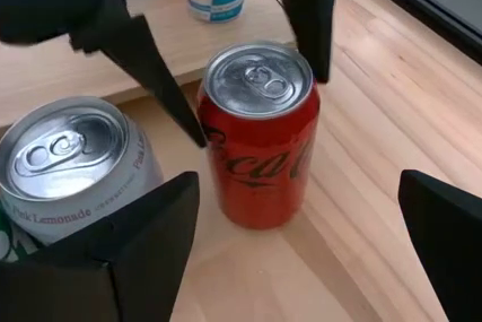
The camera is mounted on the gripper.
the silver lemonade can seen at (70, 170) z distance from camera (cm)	15
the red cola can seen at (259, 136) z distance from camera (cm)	17
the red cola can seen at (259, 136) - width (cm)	6
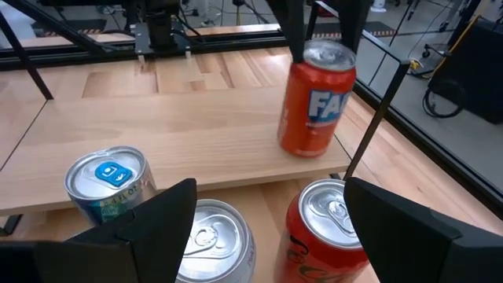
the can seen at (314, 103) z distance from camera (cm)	25
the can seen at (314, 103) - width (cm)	6
